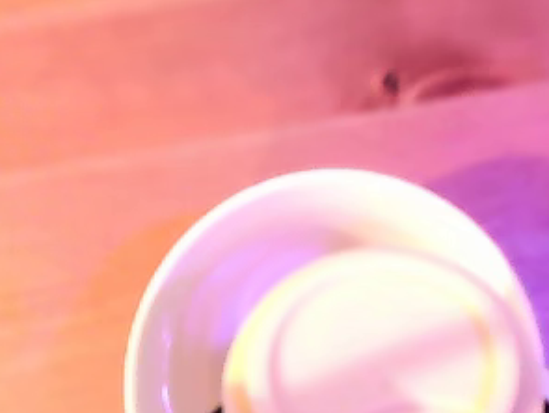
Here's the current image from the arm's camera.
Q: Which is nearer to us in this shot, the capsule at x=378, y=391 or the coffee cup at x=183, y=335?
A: capsule
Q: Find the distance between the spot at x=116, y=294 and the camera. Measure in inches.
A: 9.2
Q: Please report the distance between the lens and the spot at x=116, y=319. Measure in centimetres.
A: 23.2
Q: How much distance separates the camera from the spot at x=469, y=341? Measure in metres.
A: 0.087
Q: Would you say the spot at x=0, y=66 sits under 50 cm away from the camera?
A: yep
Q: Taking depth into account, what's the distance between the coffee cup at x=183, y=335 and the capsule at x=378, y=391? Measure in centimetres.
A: 8.0
